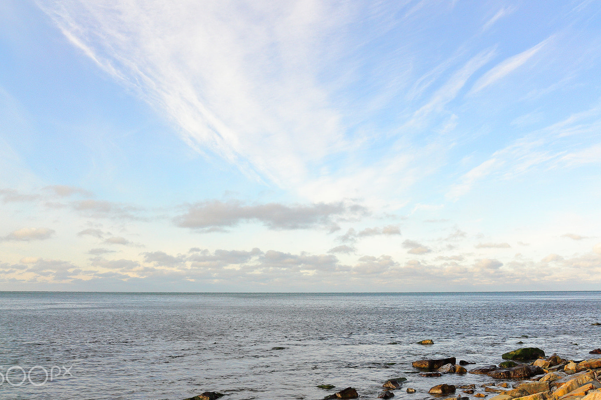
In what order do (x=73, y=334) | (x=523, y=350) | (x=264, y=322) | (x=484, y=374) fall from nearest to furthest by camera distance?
(x=484, y=374) → (x=523, y=350) → (x=73, y=334) → (x=264, y=322)

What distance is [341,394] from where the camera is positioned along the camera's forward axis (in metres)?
20.8

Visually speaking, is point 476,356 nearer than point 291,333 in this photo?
Yes

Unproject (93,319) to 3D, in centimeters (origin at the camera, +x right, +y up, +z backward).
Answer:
(-3648, -2119, -7423)

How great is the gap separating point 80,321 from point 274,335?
133 ft

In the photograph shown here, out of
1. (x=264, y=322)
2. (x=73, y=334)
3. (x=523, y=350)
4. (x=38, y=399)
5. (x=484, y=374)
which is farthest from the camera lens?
(x=264, y=322)

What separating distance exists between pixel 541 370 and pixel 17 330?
59082 millimetres

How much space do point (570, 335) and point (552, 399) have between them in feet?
116

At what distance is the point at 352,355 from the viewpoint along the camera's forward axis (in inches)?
1301

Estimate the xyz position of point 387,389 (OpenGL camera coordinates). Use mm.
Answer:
(4766, -10384, -22378)

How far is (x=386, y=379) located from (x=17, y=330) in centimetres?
5097

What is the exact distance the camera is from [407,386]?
23.1 meters

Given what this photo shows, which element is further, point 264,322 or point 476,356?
point 264,322

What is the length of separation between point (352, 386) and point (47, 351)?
90.8ft

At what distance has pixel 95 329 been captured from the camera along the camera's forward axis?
5628 cm

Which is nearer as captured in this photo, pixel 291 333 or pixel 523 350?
pixel 523 350

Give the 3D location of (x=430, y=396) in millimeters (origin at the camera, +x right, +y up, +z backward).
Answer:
(6644, -10091, -20833)

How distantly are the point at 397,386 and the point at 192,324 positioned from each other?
46.2 meters

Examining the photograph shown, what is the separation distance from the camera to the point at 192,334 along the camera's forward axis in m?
49.0

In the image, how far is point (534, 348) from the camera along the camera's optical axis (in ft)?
103

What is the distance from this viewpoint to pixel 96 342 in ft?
136

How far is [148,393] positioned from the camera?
73.0 ft

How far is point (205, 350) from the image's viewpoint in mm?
36126
